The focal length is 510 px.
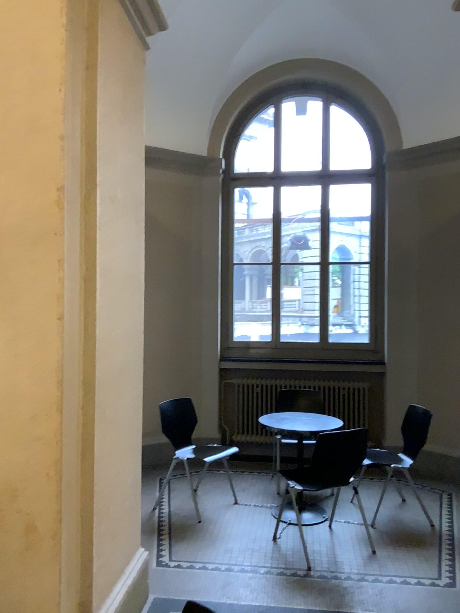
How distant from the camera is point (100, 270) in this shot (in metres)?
2.19

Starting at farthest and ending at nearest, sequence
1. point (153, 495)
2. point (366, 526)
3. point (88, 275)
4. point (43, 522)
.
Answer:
point (153, 495) > point (366, 526) > point (88, 275) > point (43, 522)

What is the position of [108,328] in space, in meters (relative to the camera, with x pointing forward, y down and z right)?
(2.28, 0.10, -0.55)

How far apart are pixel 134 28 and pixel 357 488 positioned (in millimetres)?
3826

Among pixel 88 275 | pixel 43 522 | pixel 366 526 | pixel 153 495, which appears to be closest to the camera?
pixel 43 522

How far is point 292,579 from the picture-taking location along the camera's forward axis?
296 cm

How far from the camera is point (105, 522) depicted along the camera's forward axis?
7.48ft

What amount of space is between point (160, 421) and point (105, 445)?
2.12 metres

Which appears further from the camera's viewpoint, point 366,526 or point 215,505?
point 215,505

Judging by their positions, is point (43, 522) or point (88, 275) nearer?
point (43, 522)

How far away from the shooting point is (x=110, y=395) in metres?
2.32

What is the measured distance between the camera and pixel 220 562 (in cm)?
316

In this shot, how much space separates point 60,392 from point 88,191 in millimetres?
828

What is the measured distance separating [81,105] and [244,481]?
141 inches

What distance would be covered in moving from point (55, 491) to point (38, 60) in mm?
1628

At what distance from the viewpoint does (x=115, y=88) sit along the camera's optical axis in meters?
2.34

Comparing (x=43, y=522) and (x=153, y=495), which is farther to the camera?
(x=153, y=495)

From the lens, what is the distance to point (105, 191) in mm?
2238

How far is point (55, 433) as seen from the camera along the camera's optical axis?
192 cm

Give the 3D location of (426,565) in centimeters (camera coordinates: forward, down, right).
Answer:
(316, 161, 121)

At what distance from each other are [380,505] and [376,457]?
18.7 inches

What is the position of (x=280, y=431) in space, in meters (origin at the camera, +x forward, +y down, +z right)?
(3.81, 0.94, 0.37)

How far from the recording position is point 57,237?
1918mm
